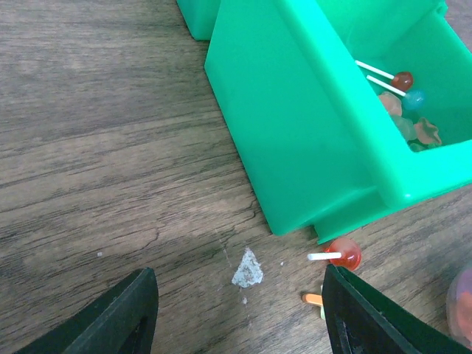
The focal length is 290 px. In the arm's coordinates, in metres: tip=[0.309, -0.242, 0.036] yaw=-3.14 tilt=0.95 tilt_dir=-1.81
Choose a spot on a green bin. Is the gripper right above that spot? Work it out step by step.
Green bin: at (332, 166)
Where the gripper would land: (220, 292)
Error right in the image ≈ 0.018 m
Error up in the image ≈ 0.030 m
Image right, in the arm's axes = (cos(yaw), sin(yaw)) = (cos(-3.14), sin(-3.14)) = (-1.000, -0.002)
Image up, in the arm's axes = (-sin(yaw), cos(yaw)) = (0.002, -1.000)
Move = error right × image right + error up × image up = 0.018 × (-1.000, -0.002) + 0.030 × (0.002, -1.000) = (-0.018, -0.030) m
Target = tip + move = (0.309, -0.242) + (-0.018, -0.030) = (0.291, -0.272) m
Length of the move = √((-0.018)² + (-0.030)²) = 0.035 m
Lined up (within 0.02 m)? 0.035 ≥ 0.02, so no
